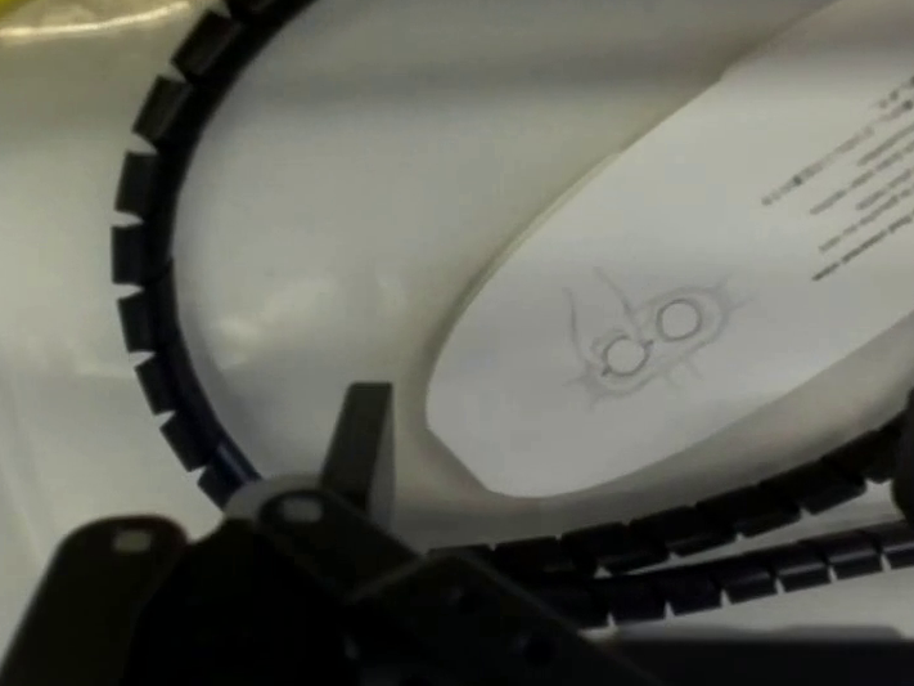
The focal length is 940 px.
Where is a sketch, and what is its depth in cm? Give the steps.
Pixel: (672, 326)
Opposite edges: (569, 339), (727, 328)
Size in pixels = √((727 − 569)² + (339 − 328)²) = 158 px
Real size ≈ 3.1 cm
Depth = focal length × real size ÷ size in pixels = 940 × 3.1 ÷ 158 = 18.4 cm
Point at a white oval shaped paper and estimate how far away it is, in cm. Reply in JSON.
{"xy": [833, 184], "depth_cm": 17.2}
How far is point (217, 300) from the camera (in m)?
0.18
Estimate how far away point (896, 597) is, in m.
0.22
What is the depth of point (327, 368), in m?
0.19
